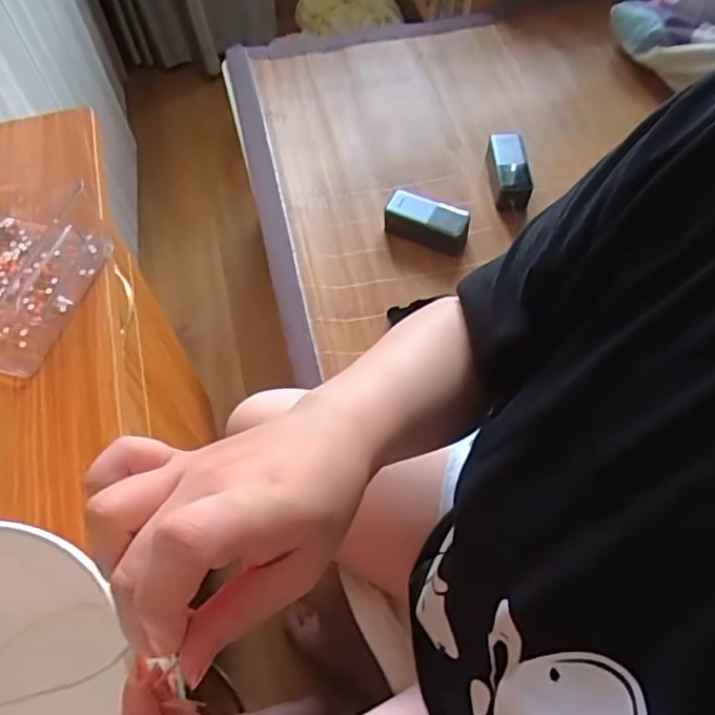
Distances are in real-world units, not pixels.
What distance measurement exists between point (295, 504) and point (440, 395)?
16.7 centimetres

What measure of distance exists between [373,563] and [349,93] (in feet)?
2.98

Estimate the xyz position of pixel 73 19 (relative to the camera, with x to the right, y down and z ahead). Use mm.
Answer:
(-538, -640, 1160)

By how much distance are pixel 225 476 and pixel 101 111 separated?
1281 millimetres

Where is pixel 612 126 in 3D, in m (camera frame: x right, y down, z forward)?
(0.471, -0.426, 1.131)

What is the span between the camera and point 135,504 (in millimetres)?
228

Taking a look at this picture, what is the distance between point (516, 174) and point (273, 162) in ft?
1.32

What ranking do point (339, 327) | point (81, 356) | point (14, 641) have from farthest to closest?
point (339, 327), point (81, 356), point (14, 641)

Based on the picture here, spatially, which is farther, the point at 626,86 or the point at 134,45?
the point at 134,45

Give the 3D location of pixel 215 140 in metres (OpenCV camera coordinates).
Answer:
(-0.346, -0.527, 1.488)

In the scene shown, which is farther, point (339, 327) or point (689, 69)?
point (689, 69)

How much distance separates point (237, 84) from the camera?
1096mm

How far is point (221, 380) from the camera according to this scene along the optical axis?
4.360 ft

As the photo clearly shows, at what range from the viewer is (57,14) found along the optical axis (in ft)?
3.56

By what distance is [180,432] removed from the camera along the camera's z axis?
0.78 m

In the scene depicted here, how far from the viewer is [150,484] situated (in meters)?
0.24

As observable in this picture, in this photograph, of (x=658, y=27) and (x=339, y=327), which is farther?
(x=658, y=27)

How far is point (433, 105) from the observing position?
1262mm

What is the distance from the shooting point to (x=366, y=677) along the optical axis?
92.0cm

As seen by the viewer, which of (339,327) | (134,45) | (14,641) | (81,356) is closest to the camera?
(14,641)

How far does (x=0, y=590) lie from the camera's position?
392 mm

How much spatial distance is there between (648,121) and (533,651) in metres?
0.27

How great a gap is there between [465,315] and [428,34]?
41.74 inches
